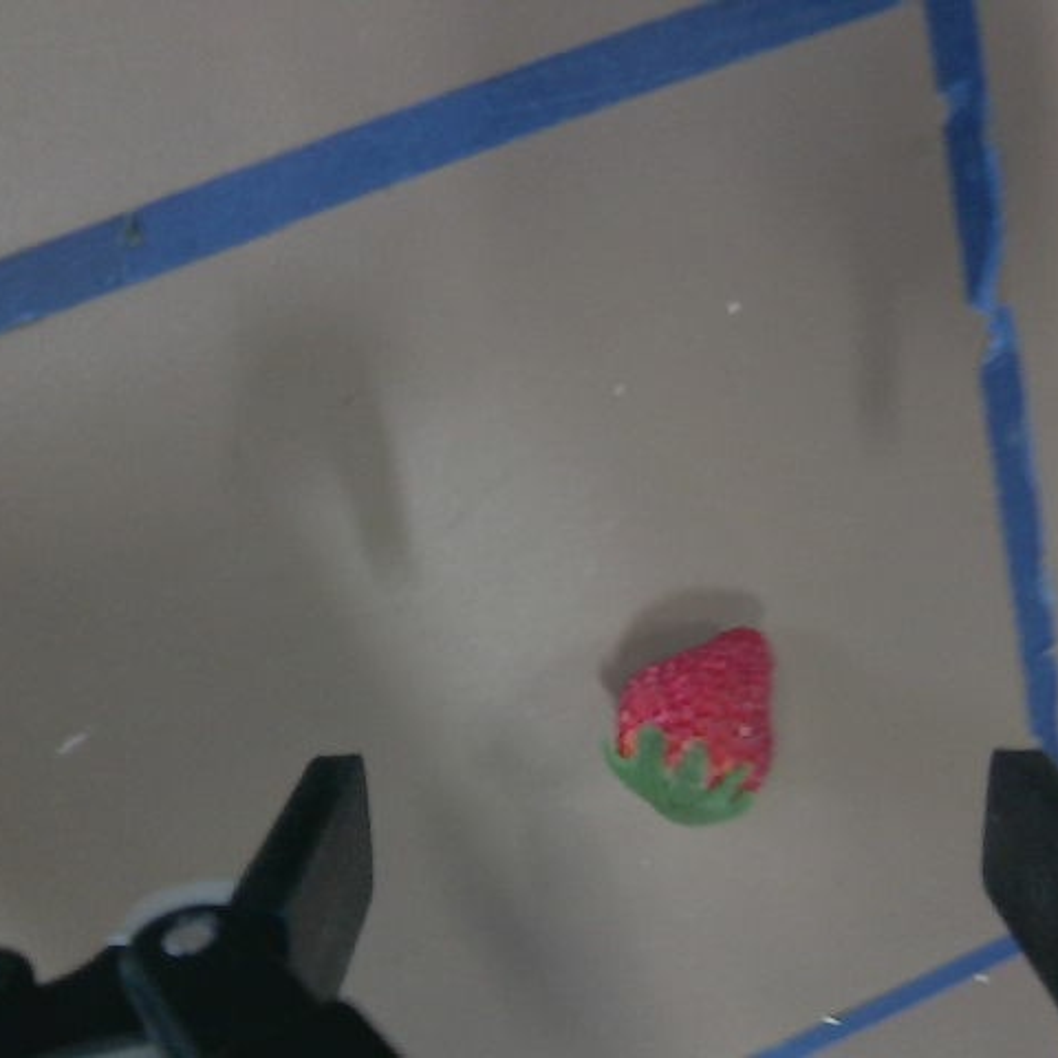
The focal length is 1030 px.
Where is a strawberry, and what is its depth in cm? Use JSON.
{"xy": [688, 750], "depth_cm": 20.2}
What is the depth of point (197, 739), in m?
0.19
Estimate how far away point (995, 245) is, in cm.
19.6
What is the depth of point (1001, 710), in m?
0.24
